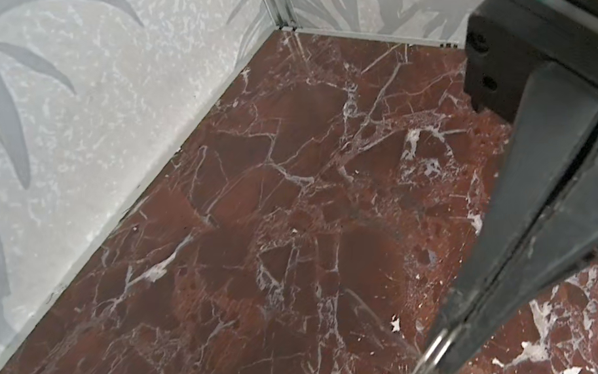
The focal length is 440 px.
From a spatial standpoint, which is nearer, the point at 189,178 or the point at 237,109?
the point at 189,178

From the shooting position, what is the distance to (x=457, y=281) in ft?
0.35

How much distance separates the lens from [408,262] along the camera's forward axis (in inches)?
17.78

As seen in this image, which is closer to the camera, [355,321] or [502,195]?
[502,195]

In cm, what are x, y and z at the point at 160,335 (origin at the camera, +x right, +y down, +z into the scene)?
(-13.8, 14.6, 51.0)

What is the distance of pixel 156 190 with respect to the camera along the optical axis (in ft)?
2.13

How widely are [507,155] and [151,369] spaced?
18.27 inches

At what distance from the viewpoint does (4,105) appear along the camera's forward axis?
1.832ft

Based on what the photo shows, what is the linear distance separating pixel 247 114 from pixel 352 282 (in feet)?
1.06

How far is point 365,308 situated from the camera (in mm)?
441

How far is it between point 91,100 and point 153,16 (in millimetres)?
140

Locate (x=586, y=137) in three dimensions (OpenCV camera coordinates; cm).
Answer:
(7.5, -1.2, 10.1)

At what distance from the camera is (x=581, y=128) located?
0.10 metres

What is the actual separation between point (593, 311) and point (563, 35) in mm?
346

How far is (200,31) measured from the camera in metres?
0.74

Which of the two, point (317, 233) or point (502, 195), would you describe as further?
point (317, 233)

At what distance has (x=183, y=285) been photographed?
539mm
